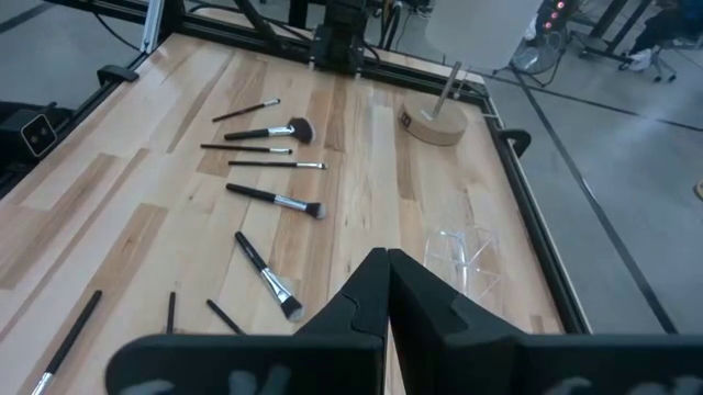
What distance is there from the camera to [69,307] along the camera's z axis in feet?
1.155

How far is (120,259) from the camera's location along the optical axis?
39.8cm

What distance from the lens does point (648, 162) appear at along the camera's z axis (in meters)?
2.758

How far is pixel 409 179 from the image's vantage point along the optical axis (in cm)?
61.3

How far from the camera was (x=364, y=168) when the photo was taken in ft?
1.987

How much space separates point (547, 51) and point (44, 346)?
3.808 m

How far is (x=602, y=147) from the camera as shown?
2.771m

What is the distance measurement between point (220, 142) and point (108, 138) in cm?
15.4

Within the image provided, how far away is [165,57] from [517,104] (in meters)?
2.874

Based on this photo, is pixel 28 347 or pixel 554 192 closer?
pixel 28 347

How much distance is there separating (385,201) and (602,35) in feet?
16.358

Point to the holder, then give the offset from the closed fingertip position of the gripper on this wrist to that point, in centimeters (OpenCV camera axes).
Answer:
(467, 250), offset (16.2, 5.9, 42.4)

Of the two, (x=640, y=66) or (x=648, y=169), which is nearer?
(x=648, y=169)

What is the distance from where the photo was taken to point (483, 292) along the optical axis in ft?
1.598

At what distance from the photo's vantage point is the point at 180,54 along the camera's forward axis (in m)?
0.714

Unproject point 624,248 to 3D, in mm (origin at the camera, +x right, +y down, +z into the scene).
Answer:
(1546, 280, 2002)

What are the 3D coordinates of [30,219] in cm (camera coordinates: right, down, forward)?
(-36.7, 2.4, 40.4)

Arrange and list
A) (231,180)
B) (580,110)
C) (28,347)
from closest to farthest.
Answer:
(28,347), (231,180), (580,110)
